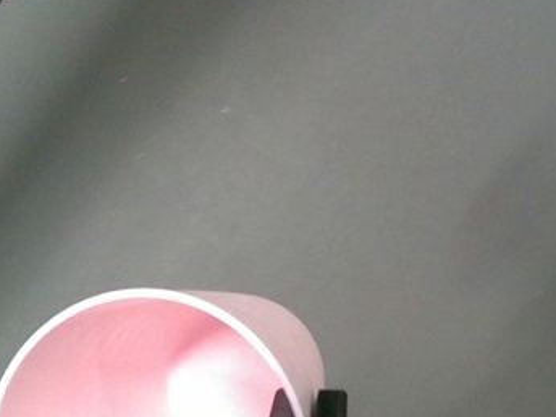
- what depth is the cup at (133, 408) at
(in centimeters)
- Looks like 19.2 centimeters.
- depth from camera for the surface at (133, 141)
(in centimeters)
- Roughly 62.2 centimeters from the viewpoint.
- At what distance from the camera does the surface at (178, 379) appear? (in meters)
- Estimated at 0.207 meters.
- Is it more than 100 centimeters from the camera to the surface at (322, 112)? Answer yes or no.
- No.
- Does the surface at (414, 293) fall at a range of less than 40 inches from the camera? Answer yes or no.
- Yes.
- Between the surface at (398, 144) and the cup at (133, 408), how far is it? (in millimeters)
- It comes to 407 millimeters.
